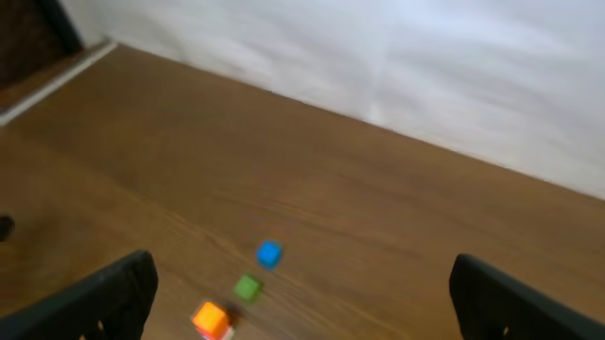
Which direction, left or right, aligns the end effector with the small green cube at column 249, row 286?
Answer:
Easy: left.
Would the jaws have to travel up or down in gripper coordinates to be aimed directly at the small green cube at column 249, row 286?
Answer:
You'd move down.
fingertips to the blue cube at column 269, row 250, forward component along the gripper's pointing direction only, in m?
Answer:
Approximately 0.273 metres.
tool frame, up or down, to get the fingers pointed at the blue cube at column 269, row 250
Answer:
In the gripper frame, the vertical direction toward the blue cube at column 269, row 250 is down.
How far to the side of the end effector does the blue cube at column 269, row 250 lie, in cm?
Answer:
Maybe 5.1 centimetres to the left.
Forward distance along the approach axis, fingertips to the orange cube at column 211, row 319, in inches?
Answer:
Something like 5.9 inches.
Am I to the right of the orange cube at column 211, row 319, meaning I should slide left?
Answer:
yep
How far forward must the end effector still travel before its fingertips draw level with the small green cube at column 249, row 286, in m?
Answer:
0.217 metres along the approach axis.
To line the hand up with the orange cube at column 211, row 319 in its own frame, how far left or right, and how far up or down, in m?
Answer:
Shift 0.103 metres to the left and 0.232 metres down.
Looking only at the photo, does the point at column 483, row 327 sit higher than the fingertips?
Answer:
Nope.
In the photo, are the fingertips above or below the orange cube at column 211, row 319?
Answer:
The fingertips appear above the orange cube at column 211, row 319 in the photo.
